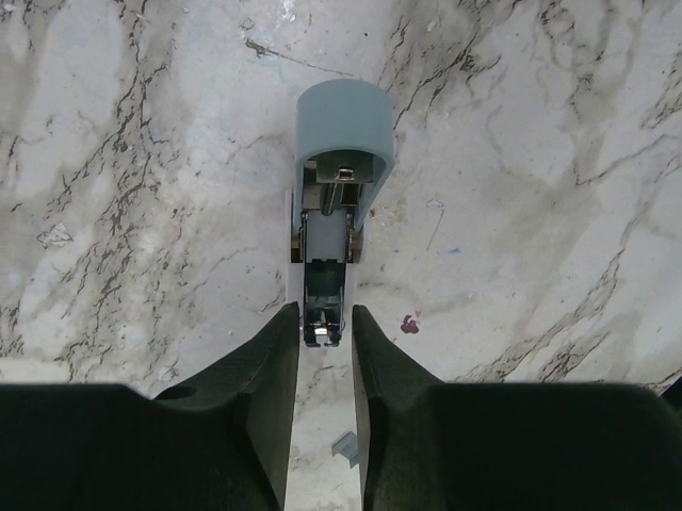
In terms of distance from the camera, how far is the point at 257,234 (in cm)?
15.9

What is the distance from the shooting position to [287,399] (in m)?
0.119

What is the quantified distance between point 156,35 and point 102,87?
0.025 metres

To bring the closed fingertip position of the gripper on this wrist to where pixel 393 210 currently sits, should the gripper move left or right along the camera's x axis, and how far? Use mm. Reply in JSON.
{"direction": "right", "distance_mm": 26}

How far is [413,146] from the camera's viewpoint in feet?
0.505

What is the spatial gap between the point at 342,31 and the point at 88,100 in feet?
0.285

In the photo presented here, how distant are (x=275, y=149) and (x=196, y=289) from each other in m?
0.063

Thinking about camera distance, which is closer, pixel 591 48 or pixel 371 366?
pixel 371 366

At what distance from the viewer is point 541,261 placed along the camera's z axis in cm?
17.7

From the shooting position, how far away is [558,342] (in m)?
0.194

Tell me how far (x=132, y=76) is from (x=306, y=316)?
0.098m

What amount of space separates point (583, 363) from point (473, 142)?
0.124 m

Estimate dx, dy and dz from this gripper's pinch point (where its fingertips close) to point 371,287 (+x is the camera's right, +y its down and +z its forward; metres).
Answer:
(0.018, -0.008, 0.023)

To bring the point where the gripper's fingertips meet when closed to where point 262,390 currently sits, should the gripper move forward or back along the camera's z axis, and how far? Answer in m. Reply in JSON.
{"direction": "back", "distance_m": 0.063}

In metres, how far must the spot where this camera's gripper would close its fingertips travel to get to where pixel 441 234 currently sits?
0.057

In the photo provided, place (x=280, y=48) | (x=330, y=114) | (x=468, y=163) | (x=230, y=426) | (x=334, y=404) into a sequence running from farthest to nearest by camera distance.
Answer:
(x=334, y=404) > (x=468, y=163) > (x=280, y=48) > (x=330, y=114) > (x=230, y=426)

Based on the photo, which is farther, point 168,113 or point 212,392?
point 168,113

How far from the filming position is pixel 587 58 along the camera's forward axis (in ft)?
0.491

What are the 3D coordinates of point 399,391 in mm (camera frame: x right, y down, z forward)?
(10, 23, 74)

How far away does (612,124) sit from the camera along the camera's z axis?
0.159m

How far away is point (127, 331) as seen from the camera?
16.7 centimetres

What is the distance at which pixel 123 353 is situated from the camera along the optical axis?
0.170m

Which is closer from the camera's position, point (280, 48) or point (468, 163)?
point (280, 48)

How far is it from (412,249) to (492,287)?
41 mm

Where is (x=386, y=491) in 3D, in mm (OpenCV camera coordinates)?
(6, 36, 64)

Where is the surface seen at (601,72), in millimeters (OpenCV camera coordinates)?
(95, -69, 152)

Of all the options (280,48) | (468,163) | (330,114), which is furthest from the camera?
(468,163)
